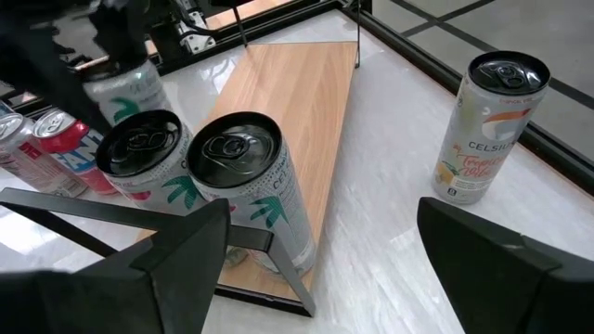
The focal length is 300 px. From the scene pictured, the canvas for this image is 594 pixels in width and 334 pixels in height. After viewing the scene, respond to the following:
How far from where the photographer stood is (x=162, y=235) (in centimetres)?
7.7

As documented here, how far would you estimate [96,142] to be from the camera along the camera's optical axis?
14.35 inches

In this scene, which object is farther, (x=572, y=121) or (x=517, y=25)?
(x=517, y=25)

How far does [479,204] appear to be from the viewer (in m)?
0.330

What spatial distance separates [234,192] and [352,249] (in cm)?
21.0

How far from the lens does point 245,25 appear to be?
0.671 metres

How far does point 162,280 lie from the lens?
0.217ft

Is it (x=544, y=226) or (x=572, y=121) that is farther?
(x=572, y=121)

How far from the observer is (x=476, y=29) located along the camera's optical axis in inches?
75.81

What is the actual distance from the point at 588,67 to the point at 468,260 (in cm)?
214.7

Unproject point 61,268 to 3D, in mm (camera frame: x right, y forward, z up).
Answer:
(-300, 380, -133)

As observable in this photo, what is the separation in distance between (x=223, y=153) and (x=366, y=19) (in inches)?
21.93

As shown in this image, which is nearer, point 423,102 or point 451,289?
point 451,289

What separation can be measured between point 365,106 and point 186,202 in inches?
13.52

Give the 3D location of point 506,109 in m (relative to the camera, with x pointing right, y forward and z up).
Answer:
(0.161, 0.226, 0.042)

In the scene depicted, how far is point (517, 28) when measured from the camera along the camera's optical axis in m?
1.855

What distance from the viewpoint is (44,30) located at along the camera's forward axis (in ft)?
0.598
